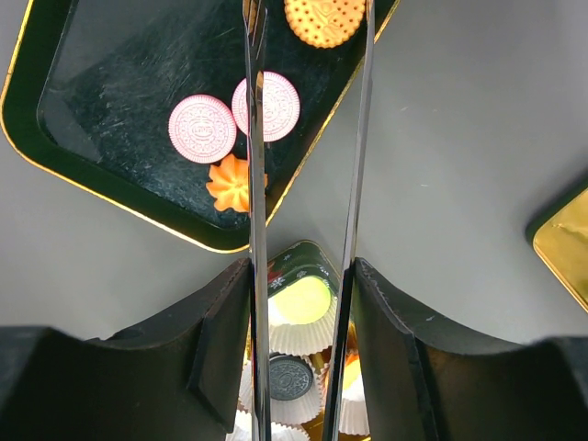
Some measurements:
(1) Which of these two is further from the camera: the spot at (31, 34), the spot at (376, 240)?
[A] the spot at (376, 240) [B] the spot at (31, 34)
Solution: [A]
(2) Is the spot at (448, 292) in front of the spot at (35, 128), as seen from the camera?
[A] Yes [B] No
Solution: [B]
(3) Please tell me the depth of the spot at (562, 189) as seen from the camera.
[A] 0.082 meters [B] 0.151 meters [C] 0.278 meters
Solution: [C]
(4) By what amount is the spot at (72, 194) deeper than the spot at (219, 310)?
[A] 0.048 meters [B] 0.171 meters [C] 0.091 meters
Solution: [B]
